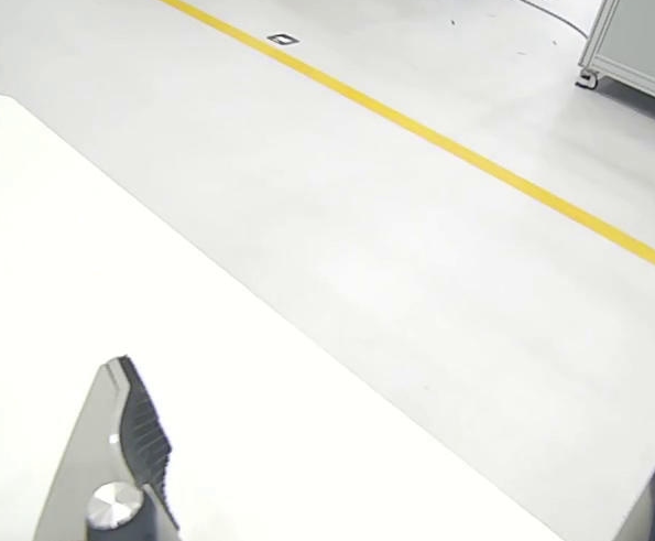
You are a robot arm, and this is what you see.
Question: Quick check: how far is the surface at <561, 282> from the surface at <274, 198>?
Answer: 0.91m

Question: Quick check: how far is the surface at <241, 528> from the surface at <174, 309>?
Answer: 0.21m

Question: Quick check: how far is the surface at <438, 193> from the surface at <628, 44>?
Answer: 1.56m

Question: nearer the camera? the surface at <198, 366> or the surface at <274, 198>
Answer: the surface at <198, 366>

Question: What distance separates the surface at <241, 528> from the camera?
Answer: 0.35m

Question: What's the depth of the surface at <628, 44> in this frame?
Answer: 2.47m

